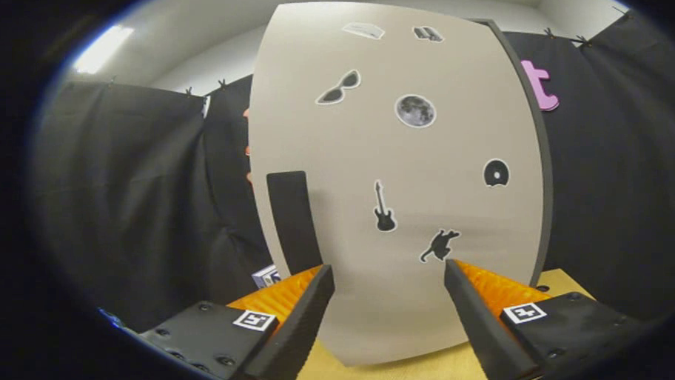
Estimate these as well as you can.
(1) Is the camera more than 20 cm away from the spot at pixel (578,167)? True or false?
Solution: true
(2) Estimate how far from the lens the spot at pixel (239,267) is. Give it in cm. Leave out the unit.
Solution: 113
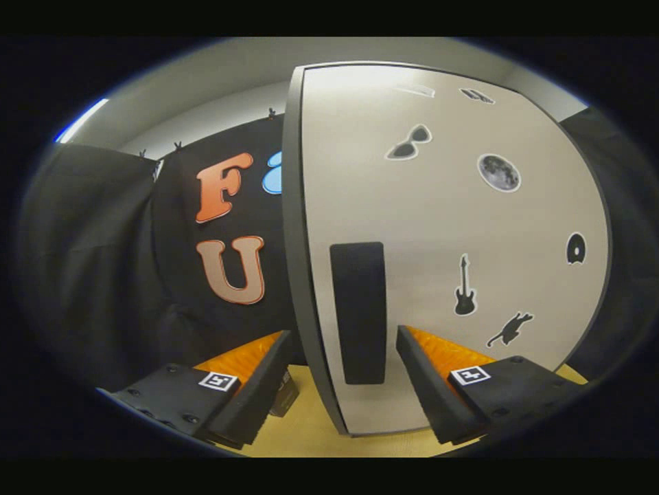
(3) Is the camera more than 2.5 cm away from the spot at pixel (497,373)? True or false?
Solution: true
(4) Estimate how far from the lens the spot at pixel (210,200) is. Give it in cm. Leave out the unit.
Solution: 80
